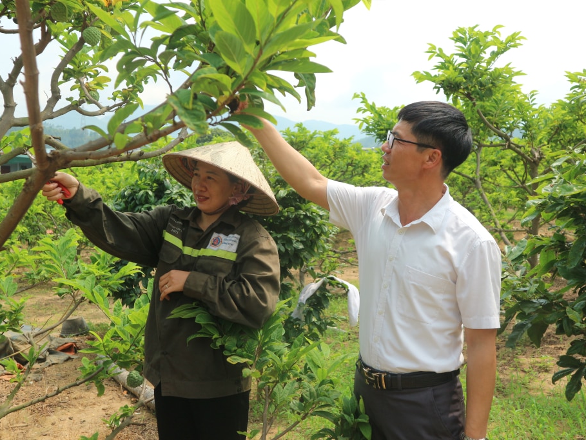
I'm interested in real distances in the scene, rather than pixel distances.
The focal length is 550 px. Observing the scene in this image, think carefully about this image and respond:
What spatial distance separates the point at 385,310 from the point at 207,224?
0.78 meters

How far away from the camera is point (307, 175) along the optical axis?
1.83 meters

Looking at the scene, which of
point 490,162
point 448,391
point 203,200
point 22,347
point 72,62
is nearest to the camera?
point 448,391

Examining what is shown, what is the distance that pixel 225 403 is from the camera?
1.94m

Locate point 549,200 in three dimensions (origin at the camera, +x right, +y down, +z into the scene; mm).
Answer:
(939, -70, 2012)

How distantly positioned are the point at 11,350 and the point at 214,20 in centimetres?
414

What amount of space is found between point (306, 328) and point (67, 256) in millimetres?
3073

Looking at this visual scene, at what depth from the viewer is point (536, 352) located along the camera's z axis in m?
4.84

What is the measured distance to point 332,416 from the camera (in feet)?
5.69

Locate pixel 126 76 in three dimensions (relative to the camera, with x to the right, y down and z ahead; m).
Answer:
(-0.32, -0.27, 1.04)

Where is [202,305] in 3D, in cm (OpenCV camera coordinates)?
(-32, 30, 190)

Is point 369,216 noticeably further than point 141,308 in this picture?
No

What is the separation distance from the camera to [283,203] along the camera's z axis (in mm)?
3582

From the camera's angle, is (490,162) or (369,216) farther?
(490,162)

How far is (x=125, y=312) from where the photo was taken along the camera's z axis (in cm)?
236

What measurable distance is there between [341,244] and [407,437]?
876 cm

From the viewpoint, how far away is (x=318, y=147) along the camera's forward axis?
817 centimetres

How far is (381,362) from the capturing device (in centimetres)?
160

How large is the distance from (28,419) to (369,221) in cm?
291

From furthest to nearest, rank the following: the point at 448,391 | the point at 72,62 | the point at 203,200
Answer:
the point at 72,62 → the point at 203,200 → the point at 448,391

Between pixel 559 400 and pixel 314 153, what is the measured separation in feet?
16.9

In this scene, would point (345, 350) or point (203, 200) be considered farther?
point (345, 350)

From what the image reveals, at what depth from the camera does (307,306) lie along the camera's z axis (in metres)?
3.70
